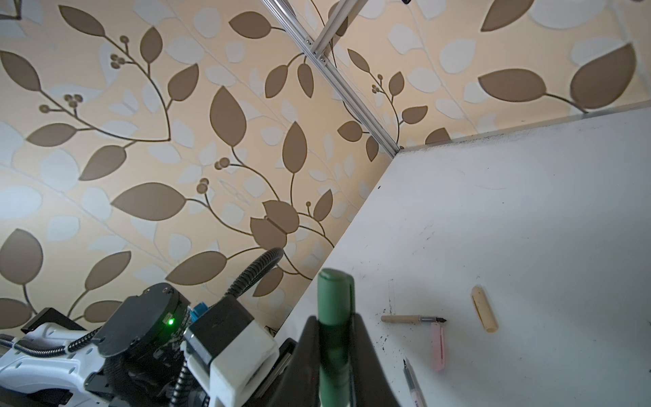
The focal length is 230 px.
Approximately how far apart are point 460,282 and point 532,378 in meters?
0.135

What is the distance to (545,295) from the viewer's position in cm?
28.1

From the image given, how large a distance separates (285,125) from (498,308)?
66.6cm

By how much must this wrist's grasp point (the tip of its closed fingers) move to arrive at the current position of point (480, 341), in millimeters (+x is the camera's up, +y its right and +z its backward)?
(-128, 194, -206)

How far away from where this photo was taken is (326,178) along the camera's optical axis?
2.610 ft

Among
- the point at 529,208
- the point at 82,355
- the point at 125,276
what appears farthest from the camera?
the point at 125,276

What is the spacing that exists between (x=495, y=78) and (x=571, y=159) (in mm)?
203

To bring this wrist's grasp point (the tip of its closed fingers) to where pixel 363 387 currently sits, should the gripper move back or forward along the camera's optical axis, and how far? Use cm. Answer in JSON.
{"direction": "back", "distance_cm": 3.3}

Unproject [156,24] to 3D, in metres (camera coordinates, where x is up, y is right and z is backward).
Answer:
(0.414, -0.453, -0.582)

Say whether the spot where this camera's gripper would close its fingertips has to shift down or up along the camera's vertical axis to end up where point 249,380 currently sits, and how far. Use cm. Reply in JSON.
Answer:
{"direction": "down", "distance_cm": 4.2}

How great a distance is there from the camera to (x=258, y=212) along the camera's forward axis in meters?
0.707

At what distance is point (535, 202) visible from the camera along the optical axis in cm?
35.8

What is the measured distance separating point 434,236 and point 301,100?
56.0 centimetres

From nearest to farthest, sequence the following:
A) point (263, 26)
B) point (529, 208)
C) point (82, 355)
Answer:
1. point (82, 355)
2. point (529, 208)
3. point (263, 26)

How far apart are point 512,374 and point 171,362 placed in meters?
0.349

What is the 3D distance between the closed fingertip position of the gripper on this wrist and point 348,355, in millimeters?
12

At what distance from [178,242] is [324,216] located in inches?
17.14

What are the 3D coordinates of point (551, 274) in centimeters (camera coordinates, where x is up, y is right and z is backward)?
(-9.2, 27.6, -29.0)

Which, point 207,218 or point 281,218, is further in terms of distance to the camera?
point 281,218

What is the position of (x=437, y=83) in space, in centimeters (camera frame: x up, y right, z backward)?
(25.8, 25.2, -55.3)

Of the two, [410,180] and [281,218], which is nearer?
[410,180]

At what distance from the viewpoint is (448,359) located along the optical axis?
0.315m

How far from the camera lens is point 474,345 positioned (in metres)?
0.302

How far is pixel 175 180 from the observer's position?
61.6 centimetres

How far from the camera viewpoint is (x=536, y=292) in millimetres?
290

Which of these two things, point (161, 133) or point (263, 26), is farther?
point (263, 26)

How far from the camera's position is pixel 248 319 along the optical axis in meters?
0.140
